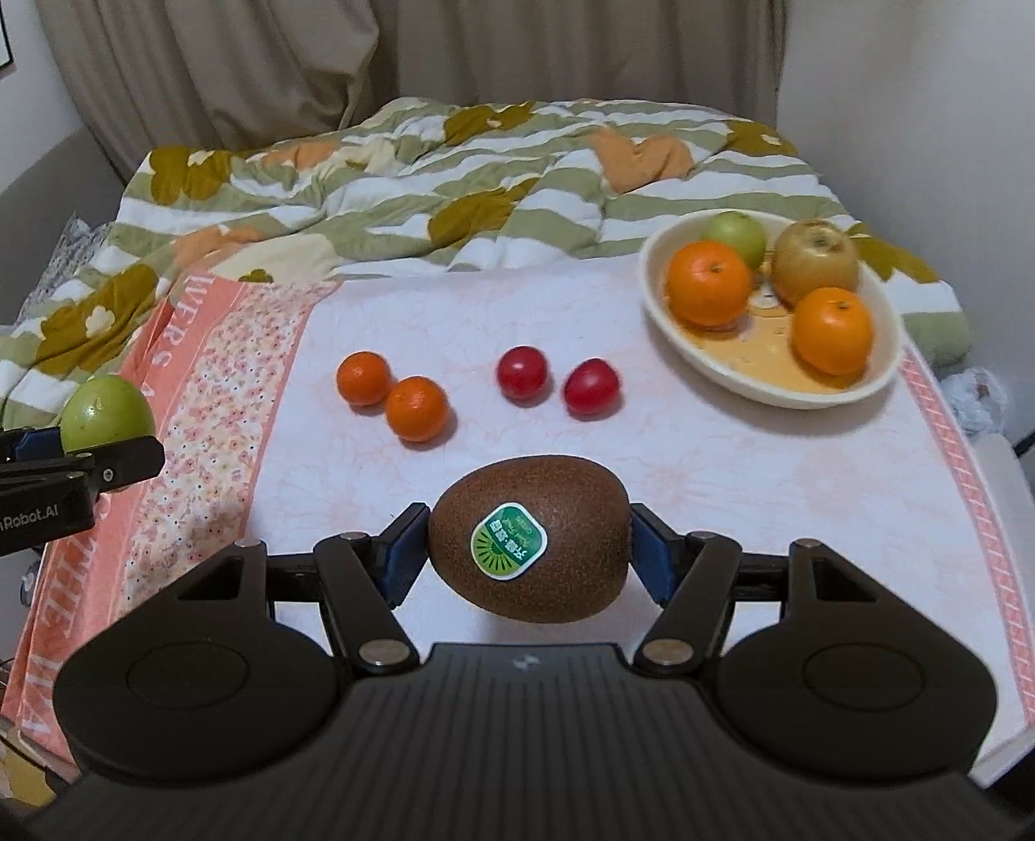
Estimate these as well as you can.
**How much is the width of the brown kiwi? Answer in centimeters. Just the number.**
5.2

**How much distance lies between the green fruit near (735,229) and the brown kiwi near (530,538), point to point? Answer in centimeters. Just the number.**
28.8

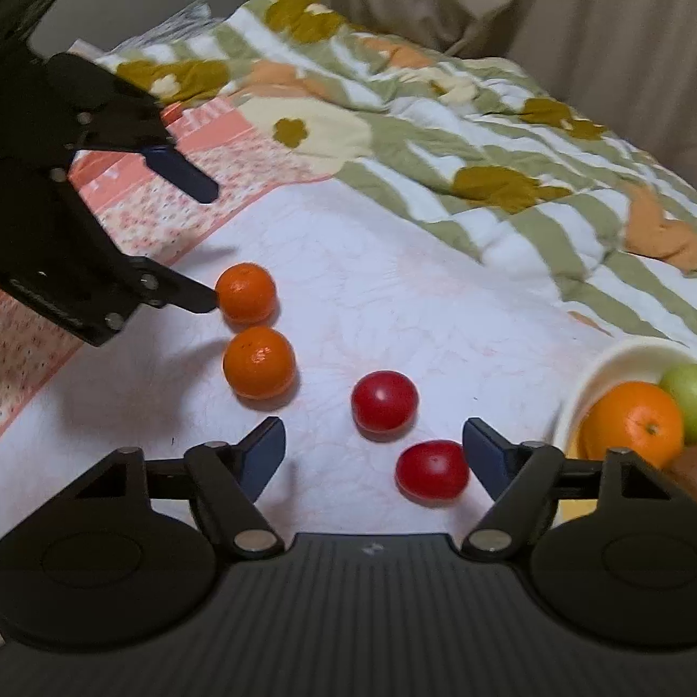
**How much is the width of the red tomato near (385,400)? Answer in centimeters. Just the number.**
3.2

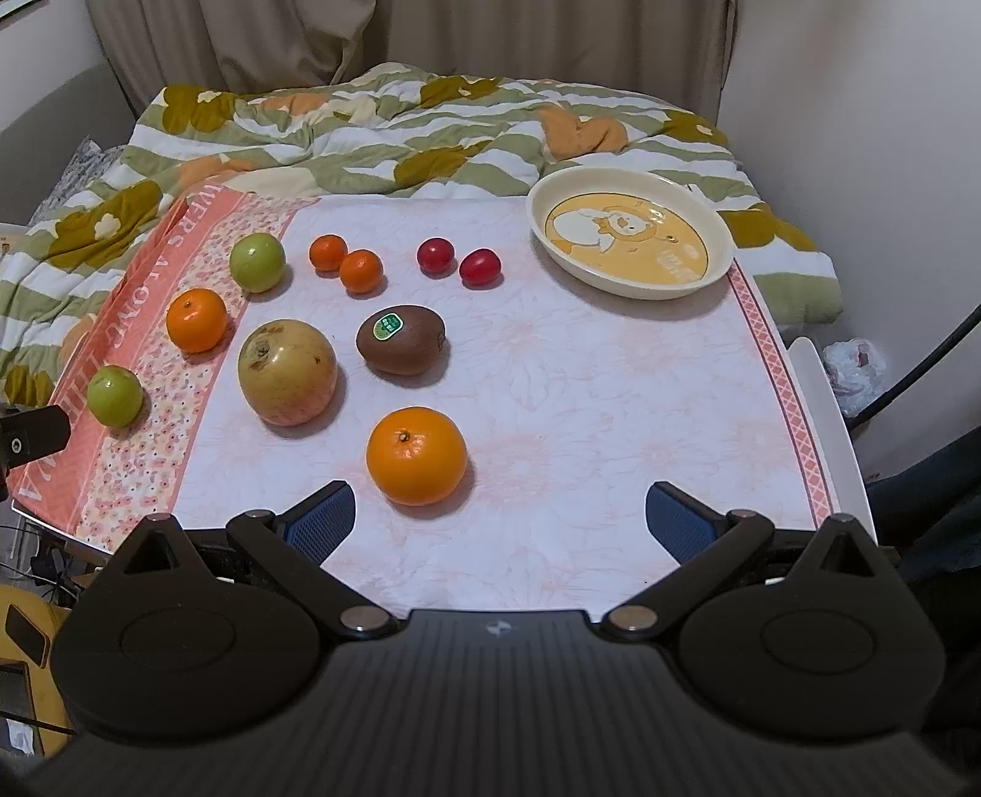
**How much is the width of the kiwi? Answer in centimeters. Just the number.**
6.2

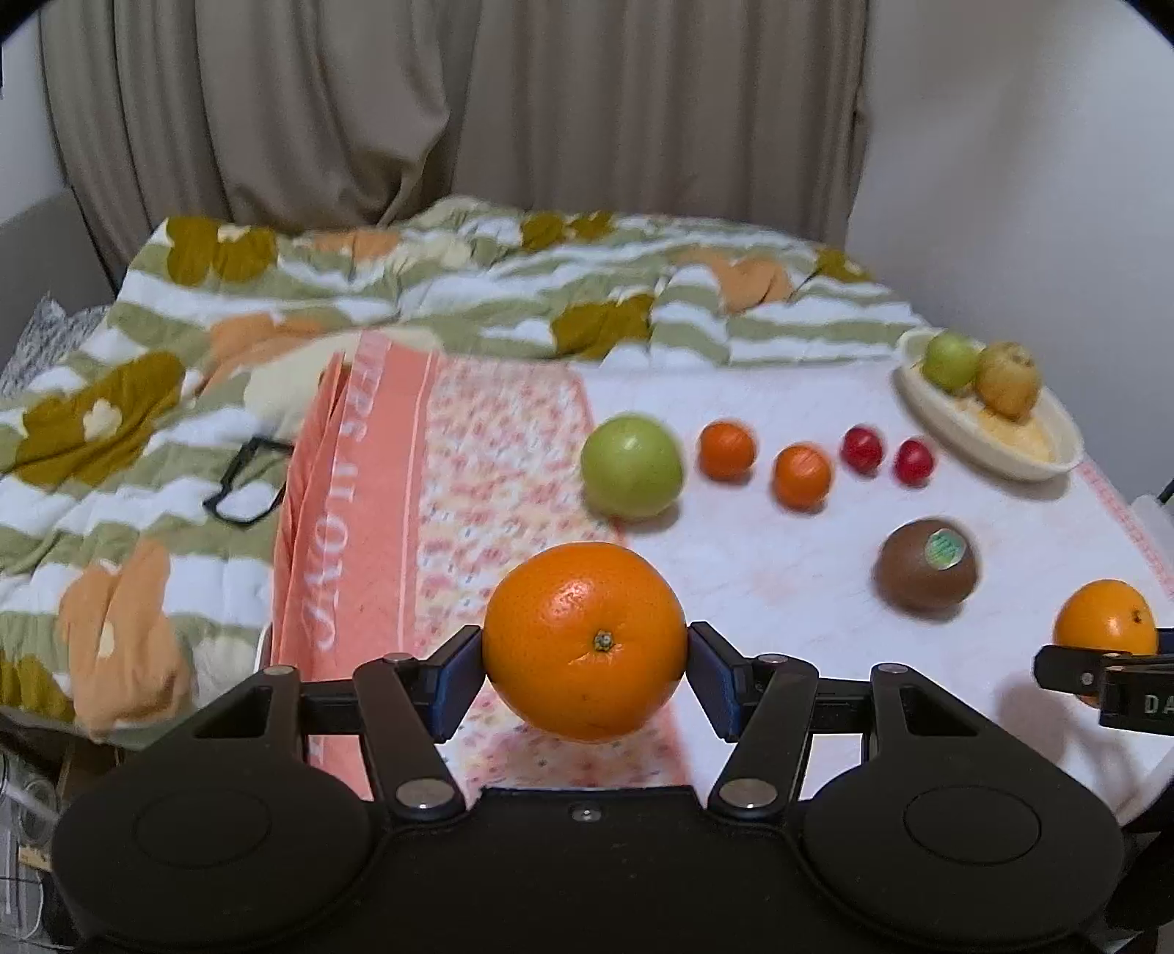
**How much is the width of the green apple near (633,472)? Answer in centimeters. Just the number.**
5.1

